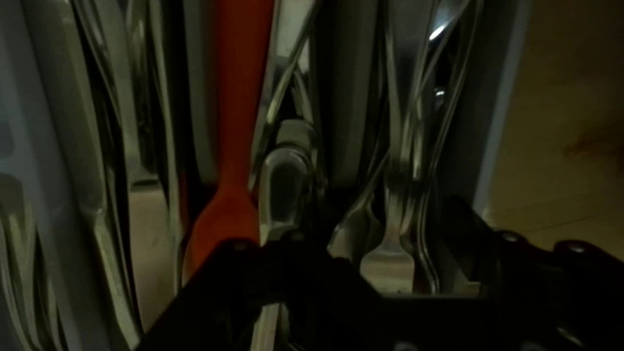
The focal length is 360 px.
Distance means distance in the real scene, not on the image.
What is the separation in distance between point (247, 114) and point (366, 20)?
0.198 feet

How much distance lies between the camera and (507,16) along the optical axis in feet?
0.455

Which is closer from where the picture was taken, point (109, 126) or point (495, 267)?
point (495, 267)

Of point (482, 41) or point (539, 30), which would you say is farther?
point (539, 30)

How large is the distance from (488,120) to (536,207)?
0.101 metres

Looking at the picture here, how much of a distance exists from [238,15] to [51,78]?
0.074 metres

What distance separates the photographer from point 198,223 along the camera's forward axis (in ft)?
0.538

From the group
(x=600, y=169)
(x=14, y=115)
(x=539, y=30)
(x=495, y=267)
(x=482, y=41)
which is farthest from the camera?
(x=600, y=169)

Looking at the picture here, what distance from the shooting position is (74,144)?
0.144 m

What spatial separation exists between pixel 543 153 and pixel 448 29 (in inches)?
4.20

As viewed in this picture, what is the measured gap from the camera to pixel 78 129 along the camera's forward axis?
0.141 metres

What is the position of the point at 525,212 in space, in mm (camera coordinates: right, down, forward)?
(129, 22, 220)

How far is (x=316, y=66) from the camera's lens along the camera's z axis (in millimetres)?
158

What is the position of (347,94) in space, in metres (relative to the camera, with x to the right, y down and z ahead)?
(0.014, -0.035, 0.151)

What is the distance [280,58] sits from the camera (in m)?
0.149

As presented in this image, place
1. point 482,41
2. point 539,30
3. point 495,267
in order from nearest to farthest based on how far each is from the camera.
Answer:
point 495,267 < point 482,41 < point 539,30

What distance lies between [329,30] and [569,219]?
0.627 feet

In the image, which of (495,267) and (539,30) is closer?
(495,267)

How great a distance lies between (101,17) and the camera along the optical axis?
4.86 inches

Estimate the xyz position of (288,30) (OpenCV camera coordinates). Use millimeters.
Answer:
(-11, -60, 147)

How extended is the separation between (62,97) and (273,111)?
81 millimetres

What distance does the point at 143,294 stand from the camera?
0.178 meters

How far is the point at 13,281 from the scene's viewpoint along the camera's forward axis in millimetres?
179
